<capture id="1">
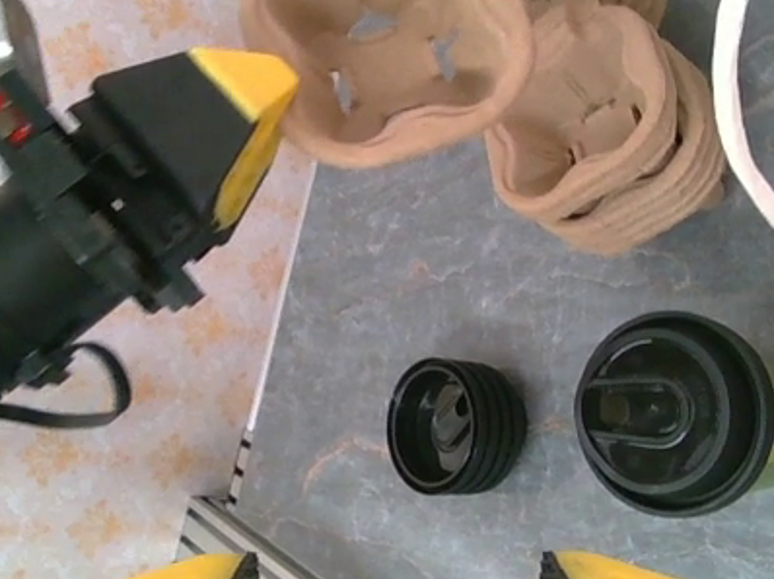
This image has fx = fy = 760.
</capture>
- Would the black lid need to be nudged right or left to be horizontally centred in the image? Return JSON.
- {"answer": "left"}
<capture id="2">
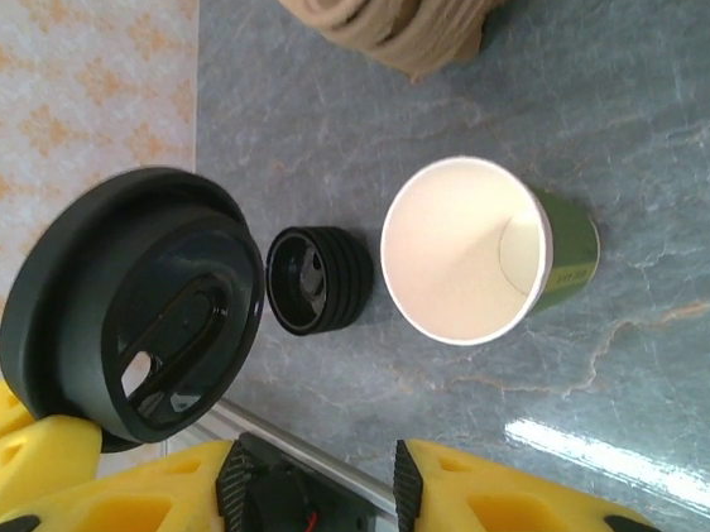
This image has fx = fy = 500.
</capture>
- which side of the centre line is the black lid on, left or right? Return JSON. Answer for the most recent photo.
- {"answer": "left"}
